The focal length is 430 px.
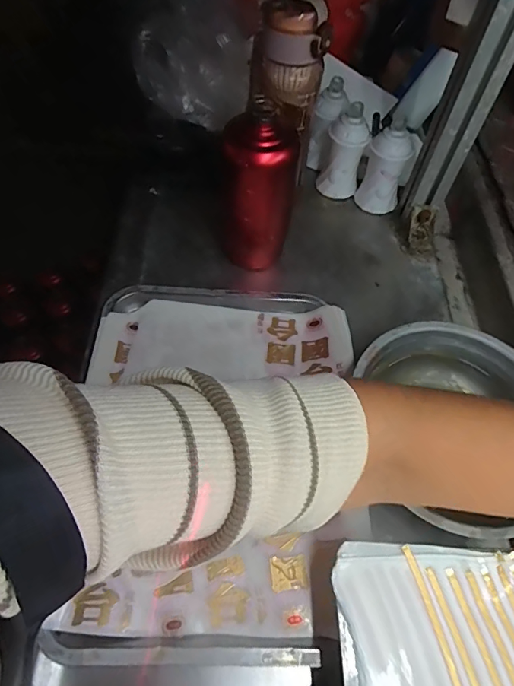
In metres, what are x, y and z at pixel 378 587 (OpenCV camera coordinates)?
(0.088, 0.177, 0.312)

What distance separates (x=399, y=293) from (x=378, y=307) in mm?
35

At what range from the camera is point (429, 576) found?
31.9 centimetres

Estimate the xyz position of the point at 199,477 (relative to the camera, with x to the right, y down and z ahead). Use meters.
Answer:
(-0.024, 0.057, 0.183)

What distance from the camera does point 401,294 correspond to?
54.2 cm

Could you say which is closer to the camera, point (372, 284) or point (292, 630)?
point (292, 630)

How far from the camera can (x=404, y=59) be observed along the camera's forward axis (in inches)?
28.58

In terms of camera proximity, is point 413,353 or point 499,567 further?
point 413,353

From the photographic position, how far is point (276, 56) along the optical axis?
0.435 meters

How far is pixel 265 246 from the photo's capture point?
0.509 metres

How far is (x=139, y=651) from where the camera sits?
0.320 meters

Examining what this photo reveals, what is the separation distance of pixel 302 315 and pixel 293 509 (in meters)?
0.307

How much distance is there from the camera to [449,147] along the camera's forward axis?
49.3 centimetres

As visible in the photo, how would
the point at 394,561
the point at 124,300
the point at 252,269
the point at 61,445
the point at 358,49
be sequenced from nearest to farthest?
the point at 61,445, the point at 394,561, the point at 124,300, the point at 252,269, the point at 358,49

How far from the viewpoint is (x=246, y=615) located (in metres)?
0.346

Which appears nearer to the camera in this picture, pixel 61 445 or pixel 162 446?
pixel 61 445

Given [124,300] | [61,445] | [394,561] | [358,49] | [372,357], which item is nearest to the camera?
[61,445]

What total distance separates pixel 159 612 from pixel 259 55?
530mm

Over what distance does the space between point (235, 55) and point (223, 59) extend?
0.067ft

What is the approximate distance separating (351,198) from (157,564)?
1.802ft

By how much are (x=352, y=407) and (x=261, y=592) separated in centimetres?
21.6

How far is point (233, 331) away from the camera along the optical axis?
48.9 cm

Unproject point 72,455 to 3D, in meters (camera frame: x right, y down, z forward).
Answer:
(-0.067, 0.041, 0.156)
